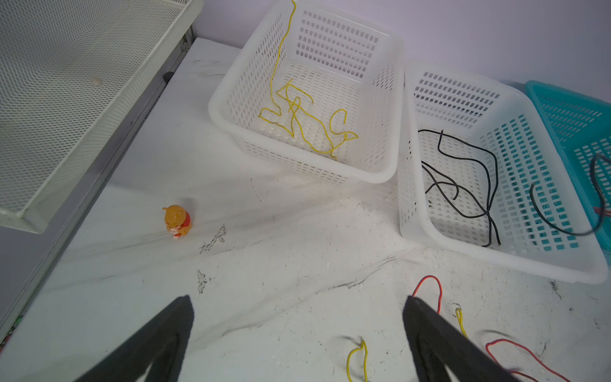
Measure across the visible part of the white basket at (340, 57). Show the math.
Physical size ≈ 26.1 cm
Edges: (234, 61), (400, 119)
Size in pixels = √((400 - 234)² + (119 - 61)²) = 176 px
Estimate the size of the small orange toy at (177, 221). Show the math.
Physical size ≈ 4.4 cm
Edges: (171, 205), (183, 235)
Size in pixels = √((183 - 171)² + (235 - 205)²) = 32 px
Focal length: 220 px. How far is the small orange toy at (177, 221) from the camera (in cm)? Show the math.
Distance = focal length × physical size / size in pixels = 220 × 4.4 / 32 = 30.3 cm
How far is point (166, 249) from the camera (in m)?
0.295
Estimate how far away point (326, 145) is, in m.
0.411
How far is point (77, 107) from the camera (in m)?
0.218
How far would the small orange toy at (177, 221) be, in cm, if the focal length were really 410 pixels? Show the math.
Distance = focal length × physical size / size in pixels = 410 × 4.4 / 32 = 56.4 cm
